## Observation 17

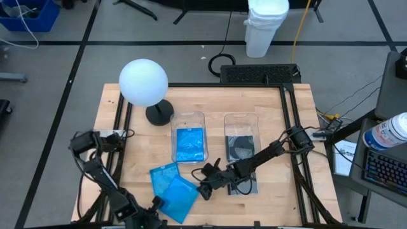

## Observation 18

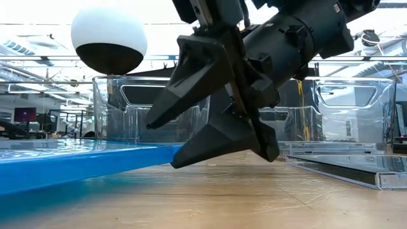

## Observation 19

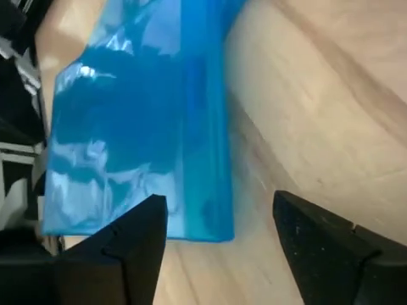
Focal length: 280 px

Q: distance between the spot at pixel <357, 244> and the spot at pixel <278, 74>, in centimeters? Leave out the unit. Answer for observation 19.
8.8
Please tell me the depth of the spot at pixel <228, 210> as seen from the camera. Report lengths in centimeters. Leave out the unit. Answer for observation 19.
12.3
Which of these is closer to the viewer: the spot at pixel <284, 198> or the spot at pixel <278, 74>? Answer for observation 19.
spot at pixel <284, 198>
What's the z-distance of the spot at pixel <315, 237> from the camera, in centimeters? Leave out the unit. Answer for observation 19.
7.7
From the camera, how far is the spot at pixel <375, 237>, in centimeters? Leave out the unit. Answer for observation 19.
6.8
